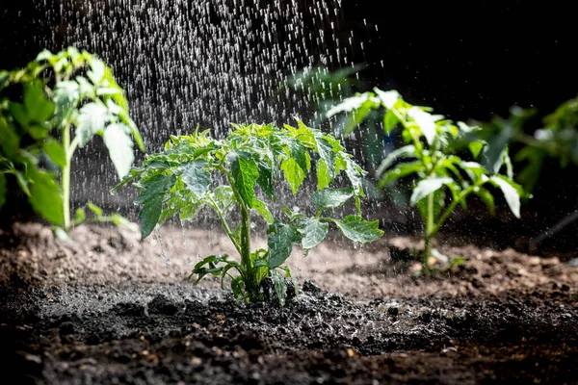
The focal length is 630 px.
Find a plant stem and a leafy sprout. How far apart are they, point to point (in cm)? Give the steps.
Plant stem: pixel (244, 240), depth: about 70.5 cm
Leafy sprout: pixel (249, 193), depth: about 64.7 cm
Gap across the image: about 5.3 cm
Depth gap = 70.5 - 64.7 = 5.8 cm
Total distance = sqrt(gap across the image^2 + depth gap^2) = sqrt(5.3^2 + 5.8^2) = 7.9 cm
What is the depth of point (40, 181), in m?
0.464
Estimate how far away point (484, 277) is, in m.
0.896
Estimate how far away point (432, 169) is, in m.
0.746
